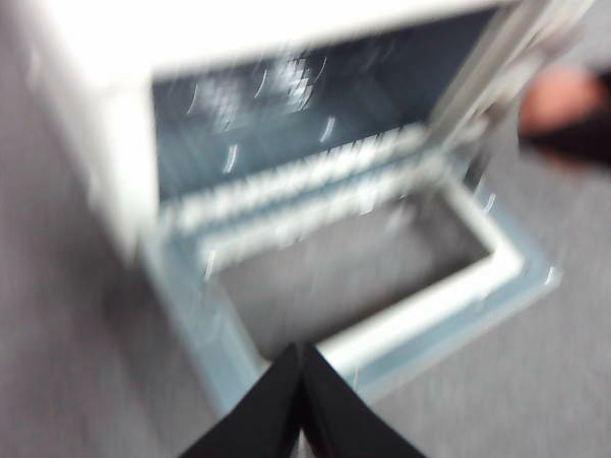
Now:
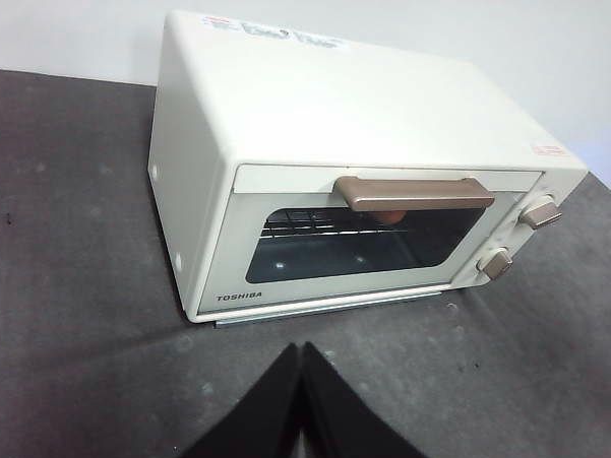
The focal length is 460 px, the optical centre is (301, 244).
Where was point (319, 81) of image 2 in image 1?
out of view
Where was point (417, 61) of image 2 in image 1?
out of view
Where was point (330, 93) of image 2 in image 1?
out of view
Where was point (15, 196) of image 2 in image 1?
out of view
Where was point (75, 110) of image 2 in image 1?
out of view
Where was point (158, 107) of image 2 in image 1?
out of view
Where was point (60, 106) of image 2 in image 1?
out of view
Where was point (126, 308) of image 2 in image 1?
[49, 252]
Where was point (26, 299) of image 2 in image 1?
out of view
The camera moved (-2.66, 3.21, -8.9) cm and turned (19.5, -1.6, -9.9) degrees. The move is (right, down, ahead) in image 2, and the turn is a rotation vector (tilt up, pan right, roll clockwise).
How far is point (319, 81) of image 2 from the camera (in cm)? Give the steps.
Match in image 1: out of view, so can't triangulate
Depth by eye ~ 39.0 cm
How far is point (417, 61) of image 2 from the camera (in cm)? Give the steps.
Match in image 1: out of view, so can't triangulate
Depth by eye ~ 50.6 cm
